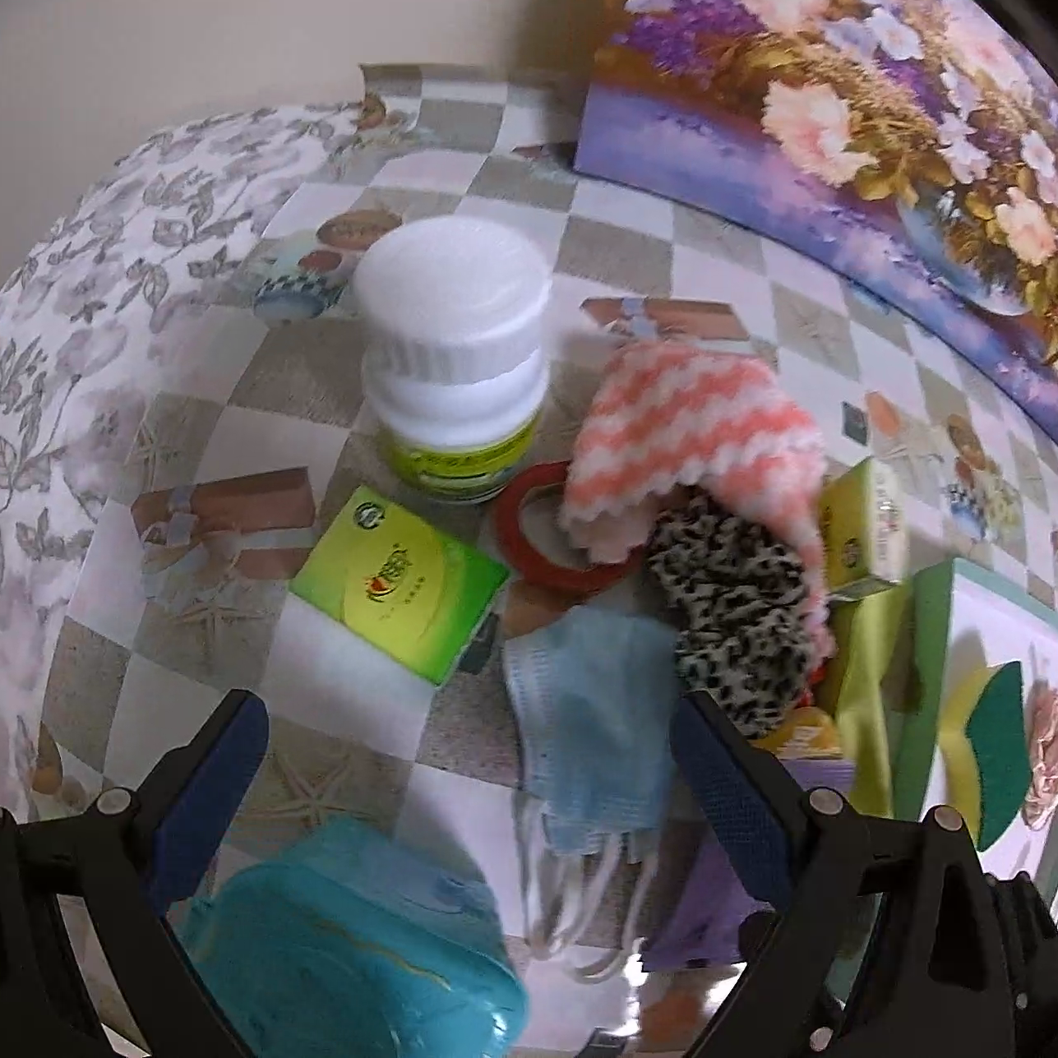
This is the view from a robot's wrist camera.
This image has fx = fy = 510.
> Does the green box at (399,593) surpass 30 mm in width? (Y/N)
Y
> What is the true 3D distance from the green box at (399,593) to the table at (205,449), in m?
~0.127 m
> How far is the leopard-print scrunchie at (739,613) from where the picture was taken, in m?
0.154 m or so.
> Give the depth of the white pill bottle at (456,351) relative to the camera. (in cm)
Its depth is about 11.0 cm.
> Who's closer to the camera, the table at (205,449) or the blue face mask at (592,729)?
The blue face mask.
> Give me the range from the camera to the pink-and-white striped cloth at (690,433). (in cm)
I'd estimate 15.9 cm.
